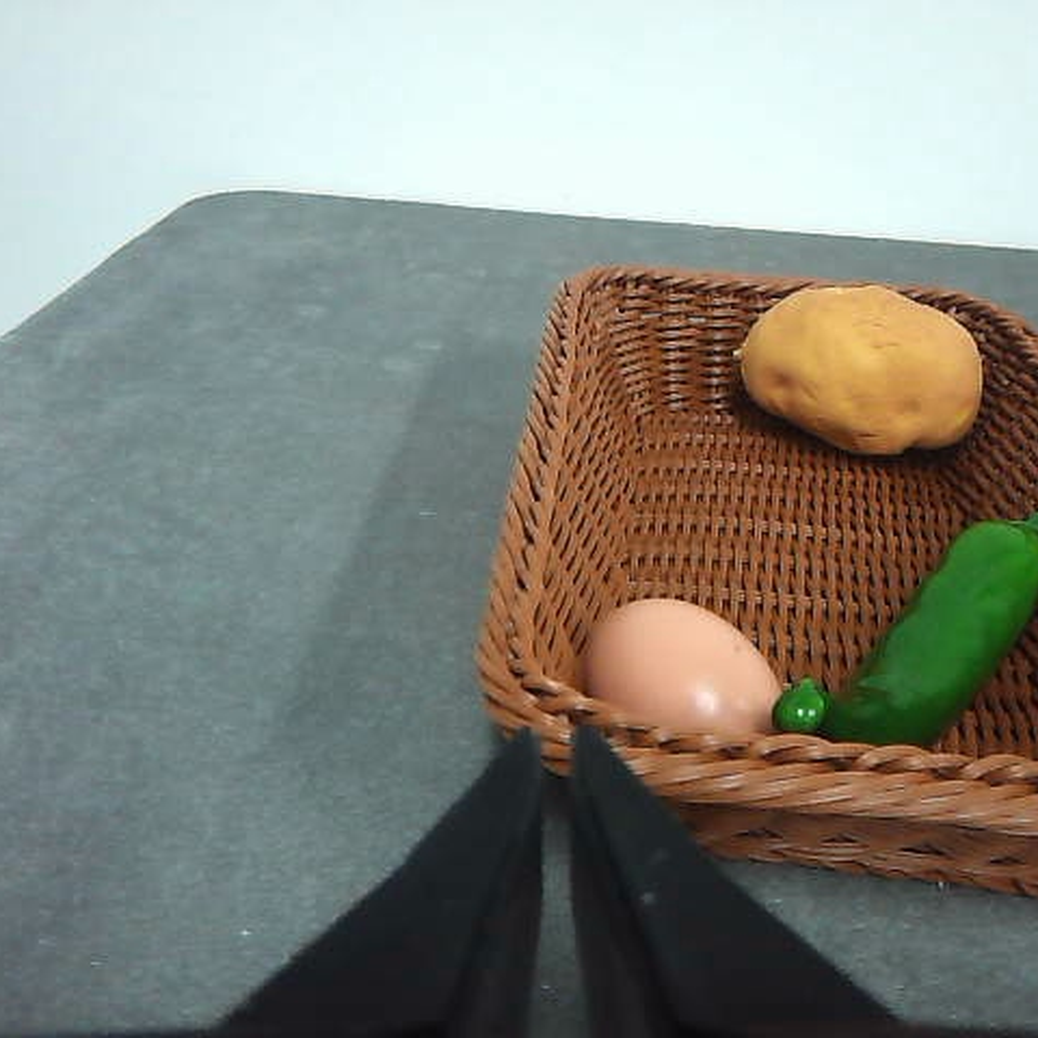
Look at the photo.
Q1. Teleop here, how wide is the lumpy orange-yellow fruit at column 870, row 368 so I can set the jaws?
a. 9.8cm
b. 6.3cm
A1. b. 6.3cm

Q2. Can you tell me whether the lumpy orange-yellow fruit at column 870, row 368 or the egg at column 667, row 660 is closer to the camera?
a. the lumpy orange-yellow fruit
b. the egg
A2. b. the egg

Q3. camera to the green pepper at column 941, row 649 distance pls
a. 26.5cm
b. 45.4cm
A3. a. 26.5cm

